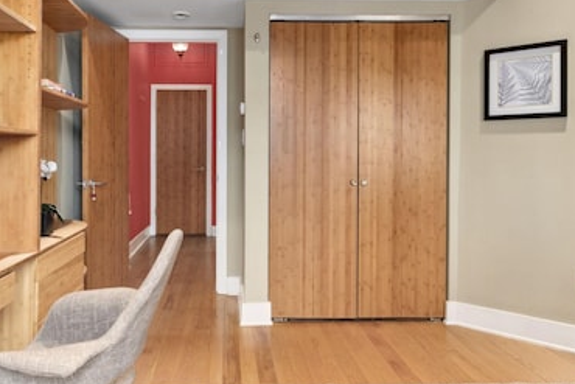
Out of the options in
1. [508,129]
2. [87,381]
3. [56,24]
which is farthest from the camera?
[508,129]

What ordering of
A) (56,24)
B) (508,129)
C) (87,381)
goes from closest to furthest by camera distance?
(87,381) → (56,24) → (508,129)

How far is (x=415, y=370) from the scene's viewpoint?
268cm

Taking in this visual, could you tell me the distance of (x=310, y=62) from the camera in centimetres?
338

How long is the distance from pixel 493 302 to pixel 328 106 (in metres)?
1.66

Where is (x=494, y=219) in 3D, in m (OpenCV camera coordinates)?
(1.32, 0.18, 3.34)

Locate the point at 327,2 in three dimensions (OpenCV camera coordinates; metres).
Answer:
(0.25, -1.25, 3.33)

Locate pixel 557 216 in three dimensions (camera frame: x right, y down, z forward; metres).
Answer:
(1.58, 0.15, 3.10)

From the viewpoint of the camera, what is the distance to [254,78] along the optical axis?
3319mm

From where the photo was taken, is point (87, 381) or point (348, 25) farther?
point (348, 25)

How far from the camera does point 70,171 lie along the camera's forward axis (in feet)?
10.2

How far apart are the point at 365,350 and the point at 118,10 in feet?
9.01

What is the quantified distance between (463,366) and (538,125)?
4.91 ft

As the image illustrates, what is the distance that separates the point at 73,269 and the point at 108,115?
1.24 meters

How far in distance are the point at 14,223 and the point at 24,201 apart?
98 mm

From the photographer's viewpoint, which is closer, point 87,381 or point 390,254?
point 87,381

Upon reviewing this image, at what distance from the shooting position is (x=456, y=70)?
3.45 metres

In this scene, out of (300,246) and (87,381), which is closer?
(87,381)

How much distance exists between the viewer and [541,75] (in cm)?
310

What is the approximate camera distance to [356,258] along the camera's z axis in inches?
136

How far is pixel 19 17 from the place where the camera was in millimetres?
1769

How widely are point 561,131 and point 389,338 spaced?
1594mm

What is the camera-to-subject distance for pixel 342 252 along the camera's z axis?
11.3 ft
